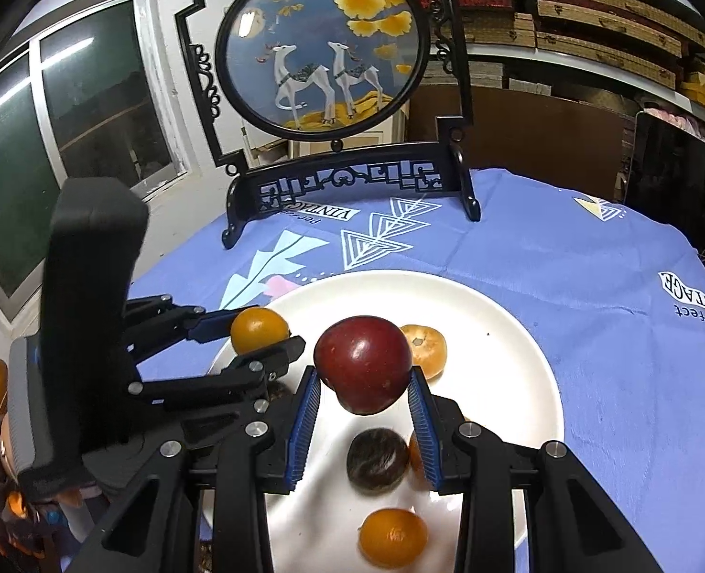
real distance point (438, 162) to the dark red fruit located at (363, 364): 39.5 centimeters
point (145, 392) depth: 9.3 centimeters
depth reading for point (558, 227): 33.0 centimeters
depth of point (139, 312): 14.4 centimeters
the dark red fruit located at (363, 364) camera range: 9.8 centimeters
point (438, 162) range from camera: 40.5 centimeters
